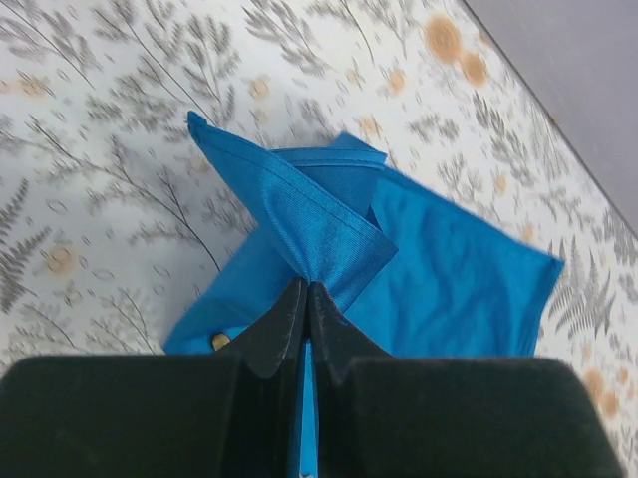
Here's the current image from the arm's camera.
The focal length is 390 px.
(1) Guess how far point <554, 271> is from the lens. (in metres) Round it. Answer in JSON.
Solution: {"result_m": 0.36}
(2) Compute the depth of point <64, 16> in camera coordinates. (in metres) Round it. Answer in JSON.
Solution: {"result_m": 0.22}
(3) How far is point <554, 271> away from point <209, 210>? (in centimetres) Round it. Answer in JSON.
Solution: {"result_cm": 32}
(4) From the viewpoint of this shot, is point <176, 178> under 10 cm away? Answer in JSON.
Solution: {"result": false}
